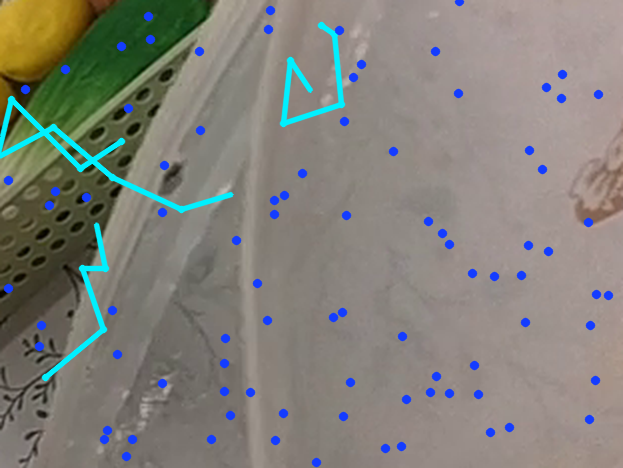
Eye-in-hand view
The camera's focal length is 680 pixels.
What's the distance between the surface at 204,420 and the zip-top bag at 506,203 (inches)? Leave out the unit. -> 7.1
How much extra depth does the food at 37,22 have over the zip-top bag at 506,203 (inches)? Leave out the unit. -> 2.3
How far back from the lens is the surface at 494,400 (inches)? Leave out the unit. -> 11.5
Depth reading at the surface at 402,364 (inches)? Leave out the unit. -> 12.1
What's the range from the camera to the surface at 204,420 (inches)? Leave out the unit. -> 12.6
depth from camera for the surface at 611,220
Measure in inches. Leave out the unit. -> 12.3
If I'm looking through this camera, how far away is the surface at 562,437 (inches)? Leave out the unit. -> 11.0
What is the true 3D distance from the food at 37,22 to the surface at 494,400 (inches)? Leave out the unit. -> 13.3
